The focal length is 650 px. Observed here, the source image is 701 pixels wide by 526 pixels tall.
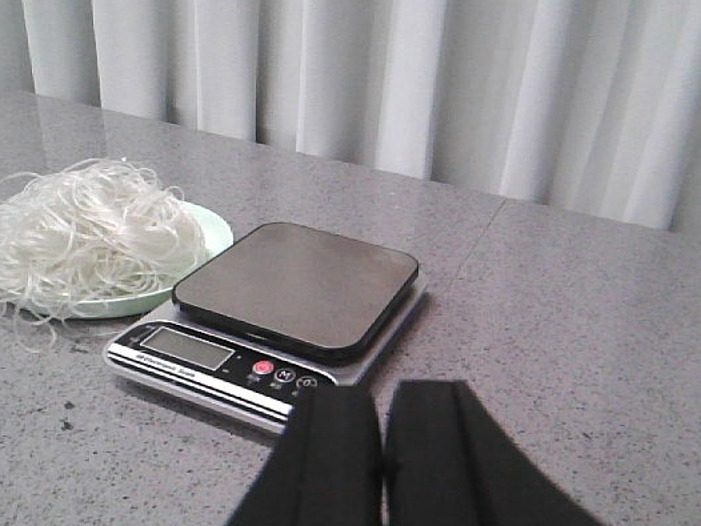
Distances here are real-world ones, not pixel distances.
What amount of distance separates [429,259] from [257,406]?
26.1 cm

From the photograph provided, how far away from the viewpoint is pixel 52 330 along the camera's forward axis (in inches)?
17.96

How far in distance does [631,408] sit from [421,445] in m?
0.372

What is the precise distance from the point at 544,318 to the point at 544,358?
0.056 metres

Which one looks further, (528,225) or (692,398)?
(528,225)

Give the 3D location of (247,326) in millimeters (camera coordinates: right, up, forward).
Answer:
(-65, -40, 417)

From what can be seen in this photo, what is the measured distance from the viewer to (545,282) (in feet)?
1.829

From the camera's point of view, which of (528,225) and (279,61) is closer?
(528,225)

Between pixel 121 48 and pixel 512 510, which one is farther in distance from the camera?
pixel 121 48

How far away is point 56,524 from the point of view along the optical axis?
12.54 inches

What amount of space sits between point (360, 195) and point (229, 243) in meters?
0.208

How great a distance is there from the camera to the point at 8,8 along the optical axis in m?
0.981

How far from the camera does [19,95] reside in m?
0.960

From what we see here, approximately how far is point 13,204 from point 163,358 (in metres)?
0.200

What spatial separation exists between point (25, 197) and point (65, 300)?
0.109 m

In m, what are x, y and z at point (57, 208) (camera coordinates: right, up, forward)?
(-0.207, 0.039, 0.474)

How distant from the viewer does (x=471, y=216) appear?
26.75 inches

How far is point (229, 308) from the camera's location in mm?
430

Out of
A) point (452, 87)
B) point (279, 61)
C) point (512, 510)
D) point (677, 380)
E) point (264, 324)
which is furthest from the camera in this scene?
point (279, 61)

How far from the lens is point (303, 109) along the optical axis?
81.0cm

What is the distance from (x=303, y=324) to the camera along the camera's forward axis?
41.8 centimetres

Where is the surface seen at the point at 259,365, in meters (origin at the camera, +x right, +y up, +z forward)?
(-0.055, -0.062, 0.400)

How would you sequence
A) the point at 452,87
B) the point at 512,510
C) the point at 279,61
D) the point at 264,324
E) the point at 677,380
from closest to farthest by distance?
the point at 512,510
the point at 264,324
the point at 677,380
the point at 452,87
the point at 279,61
